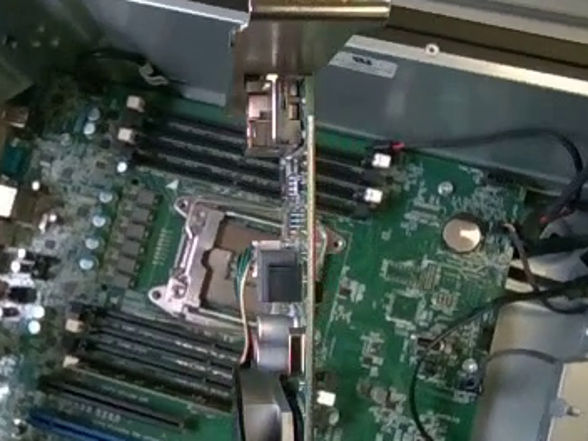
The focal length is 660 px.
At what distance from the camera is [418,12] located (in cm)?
24.5

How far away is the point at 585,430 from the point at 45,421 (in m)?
0.28

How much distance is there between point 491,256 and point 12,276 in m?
0.28

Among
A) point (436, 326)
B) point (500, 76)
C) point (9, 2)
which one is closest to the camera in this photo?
point (500, 76)

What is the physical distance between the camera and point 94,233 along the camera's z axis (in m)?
0.39

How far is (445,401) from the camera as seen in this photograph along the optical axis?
373mm

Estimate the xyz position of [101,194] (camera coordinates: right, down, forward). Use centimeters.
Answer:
(-11.5, -1.6, 38.3)

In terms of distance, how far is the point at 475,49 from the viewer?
245 millimetres

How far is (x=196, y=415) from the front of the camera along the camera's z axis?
37.1 centimetres

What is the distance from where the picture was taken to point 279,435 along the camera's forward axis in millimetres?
125

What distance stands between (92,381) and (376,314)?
0.555 feet

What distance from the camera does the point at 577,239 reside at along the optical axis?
1.291 ft

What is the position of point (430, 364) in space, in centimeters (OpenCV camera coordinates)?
(7.3, 7.9, 36.7)

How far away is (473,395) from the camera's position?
372 mm

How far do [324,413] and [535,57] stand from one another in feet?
0.70

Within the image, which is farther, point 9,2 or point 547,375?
point 547,375

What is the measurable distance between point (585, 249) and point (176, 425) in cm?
25.7

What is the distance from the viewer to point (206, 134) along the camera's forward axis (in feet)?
1.29

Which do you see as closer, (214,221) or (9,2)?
(9,2)

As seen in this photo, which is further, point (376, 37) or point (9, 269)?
point (9, 269)

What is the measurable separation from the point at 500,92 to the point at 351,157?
13.3 centimetres

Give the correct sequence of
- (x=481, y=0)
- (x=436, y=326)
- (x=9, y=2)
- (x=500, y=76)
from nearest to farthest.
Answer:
(x=500, y=76) < (x=9, y=2) < (x=436, y=326) < (x=481, y=0)

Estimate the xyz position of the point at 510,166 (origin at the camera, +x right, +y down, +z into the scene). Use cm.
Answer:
(11.7, -3.0, 37.6)
